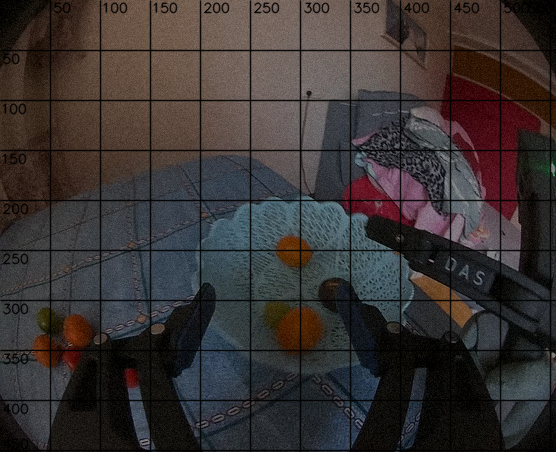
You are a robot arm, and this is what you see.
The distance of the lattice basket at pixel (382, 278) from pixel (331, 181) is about 145 centimeters.
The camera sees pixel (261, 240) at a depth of 27 centimeters.
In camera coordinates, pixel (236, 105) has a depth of 105 centimeters.
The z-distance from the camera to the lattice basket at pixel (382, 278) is 21 centimeters.
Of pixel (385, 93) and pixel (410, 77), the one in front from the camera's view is pixel (385, 93).
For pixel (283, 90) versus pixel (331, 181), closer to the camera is pixel (283, 90).
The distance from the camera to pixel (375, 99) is 120 centimeters.
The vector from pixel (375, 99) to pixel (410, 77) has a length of 110 centimeters.
